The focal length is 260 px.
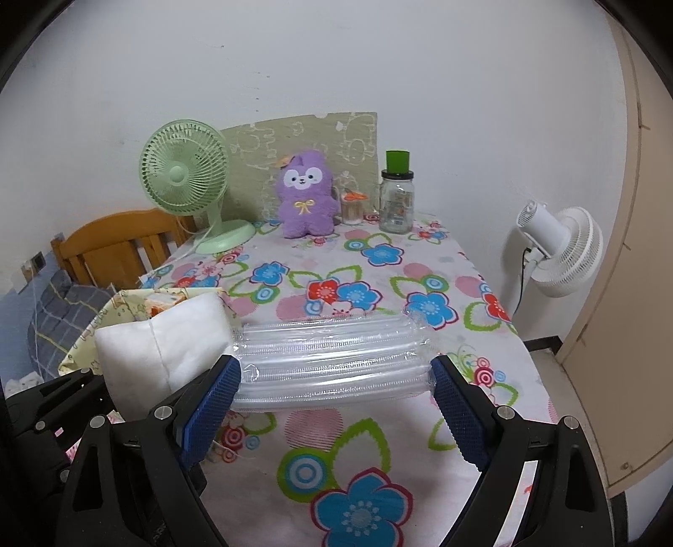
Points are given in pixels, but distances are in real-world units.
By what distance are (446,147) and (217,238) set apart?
638 millimetres

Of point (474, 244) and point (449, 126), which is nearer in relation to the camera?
point (449, 126)

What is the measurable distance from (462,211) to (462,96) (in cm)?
33.8

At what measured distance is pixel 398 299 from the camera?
382 mm

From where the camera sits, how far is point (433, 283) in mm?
409

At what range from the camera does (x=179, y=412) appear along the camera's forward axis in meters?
0.07

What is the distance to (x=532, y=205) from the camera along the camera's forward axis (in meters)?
0.52

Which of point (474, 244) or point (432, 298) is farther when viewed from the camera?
point (474, 244)

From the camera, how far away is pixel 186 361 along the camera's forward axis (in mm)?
122

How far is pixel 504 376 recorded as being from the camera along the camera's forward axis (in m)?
0.25

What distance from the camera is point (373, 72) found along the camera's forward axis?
468 mm

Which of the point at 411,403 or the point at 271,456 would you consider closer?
the point at 271,456

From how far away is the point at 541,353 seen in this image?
3.398ft

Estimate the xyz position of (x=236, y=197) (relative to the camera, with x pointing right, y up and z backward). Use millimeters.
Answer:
(-280, 261, -673)

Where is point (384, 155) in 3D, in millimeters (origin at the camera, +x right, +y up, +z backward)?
(129, 345, -600)

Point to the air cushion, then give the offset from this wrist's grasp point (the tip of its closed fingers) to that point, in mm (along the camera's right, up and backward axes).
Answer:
(332, 362), offset (-2, 2, 12)

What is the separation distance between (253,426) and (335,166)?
0.61 meters

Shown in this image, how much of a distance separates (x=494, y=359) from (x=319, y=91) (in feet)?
2.18
